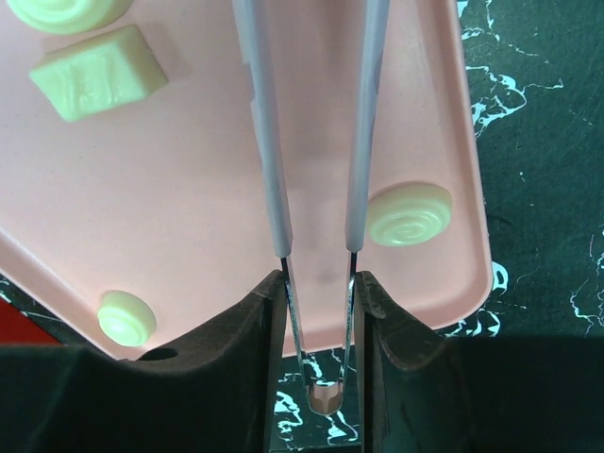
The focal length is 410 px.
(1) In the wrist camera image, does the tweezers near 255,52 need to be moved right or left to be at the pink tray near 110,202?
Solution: left
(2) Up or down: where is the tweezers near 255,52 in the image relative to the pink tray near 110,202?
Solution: up
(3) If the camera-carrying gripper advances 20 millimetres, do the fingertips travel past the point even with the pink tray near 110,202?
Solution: no
